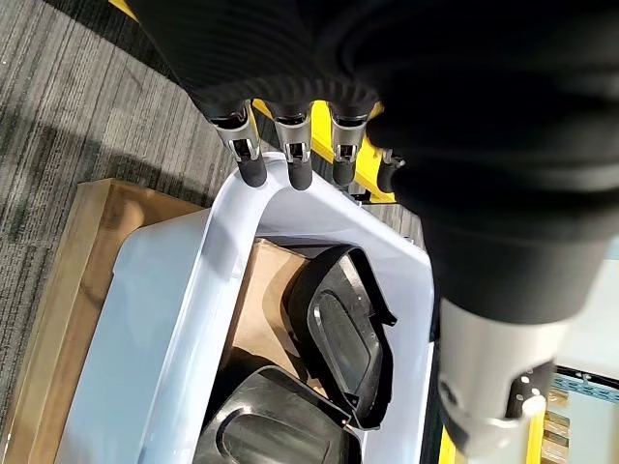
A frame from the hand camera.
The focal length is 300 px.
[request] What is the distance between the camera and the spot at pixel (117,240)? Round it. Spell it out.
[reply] thirty-six centimetres
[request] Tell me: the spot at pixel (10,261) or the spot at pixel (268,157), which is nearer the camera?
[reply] the spot at pixel (268,157)
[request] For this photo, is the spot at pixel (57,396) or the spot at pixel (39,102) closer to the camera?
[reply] the spot at pixel (57,396)
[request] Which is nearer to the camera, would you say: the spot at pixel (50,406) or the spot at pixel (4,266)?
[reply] the spot at pixel (50,406)
